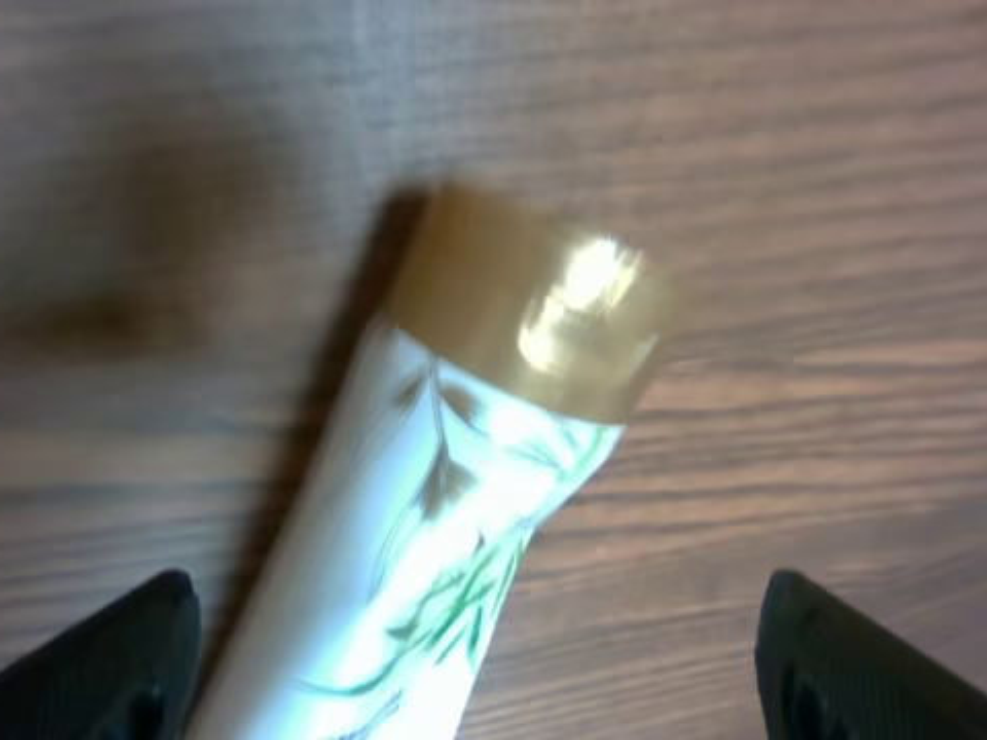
Q: How far do I need to slide sideways to line up with the gold cap?
A: Right 11 mm
Q: For a student exercise: find the displacement, in the gripper frame, from the fingertips to the white bottle.
(A) right 8 mm; down 31 mm; forward 24 mm
(B) right 8 mm; up 31 mm; forward 24 mm
A: B
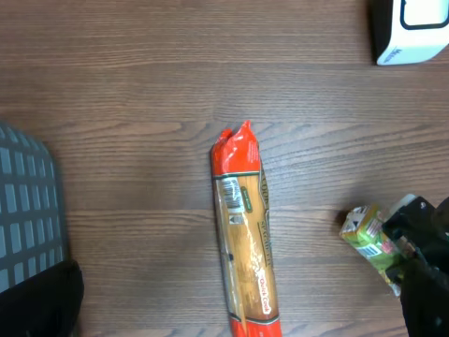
Q: How far do I need to slide sideways to line up with the white barcode scanner?
(A) left 230 mm
(B) right 230 mm
A: B
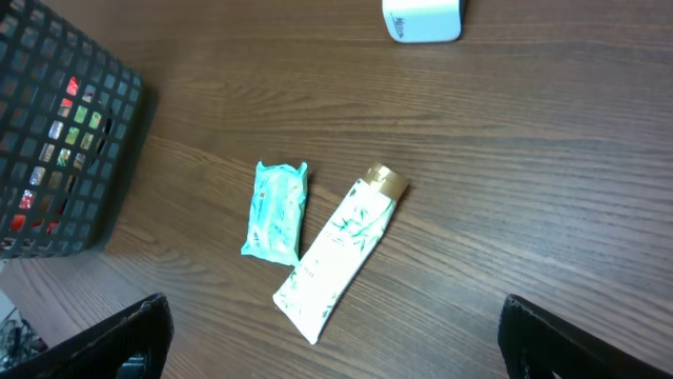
Q: How far do I need to slide sideways to line up with the gold cap?
(A) right 52 mm
(B) left 52 mm
A: A
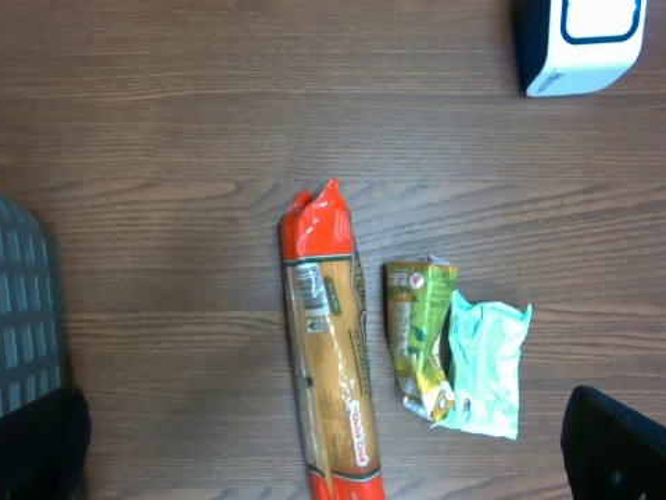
Q: How far do I need to slide sideways to line up with the small green packet at (422, 279)?
(A) left 86 mm
(B) right 86 mm
A: B
